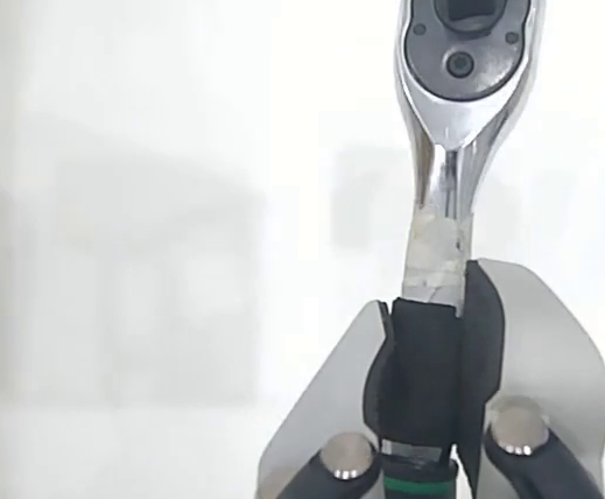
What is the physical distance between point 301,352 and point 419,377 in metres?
0.114

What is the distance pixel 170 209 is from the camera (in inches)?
9.60

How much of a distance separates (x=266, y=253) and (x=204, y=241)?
0.085ft

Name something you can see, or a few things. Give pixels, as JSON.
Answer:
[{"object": "green-handled ratchet wrench", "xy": [468, 48]}]

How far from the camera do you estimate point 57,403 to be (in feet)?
0.852

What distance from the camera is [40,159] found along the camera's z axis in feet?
0.871

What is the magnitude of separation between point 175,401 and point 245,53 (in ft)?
0.459

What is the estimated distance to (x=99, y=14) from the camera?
0.845 feet

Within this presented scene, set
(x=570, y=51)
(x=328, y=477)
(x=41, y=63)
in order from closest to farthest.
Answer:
(x=328, y=477) < (x=570, y=51) < (x=41, y=63)

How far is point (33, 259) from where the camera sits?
26.5cm

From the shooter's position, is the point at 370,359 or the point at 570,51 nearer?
the point at 370,359

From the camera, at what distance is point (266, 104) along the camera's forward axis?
0.231 metres

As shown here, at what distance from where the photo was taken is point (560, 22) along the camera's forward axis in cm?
19.2

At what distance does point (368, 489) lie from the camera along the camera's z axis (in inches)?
3.18

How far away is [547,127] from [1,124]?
22.4 cm

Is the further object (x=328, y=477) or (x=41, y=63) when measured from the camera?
(x=41, y=63)

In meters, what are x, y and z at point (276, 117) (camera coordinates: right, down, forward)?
(-0.012, -0.047, 0.229)

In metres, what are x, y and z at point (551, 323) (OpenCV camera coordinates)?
(0.044, 0.015, 0.097)
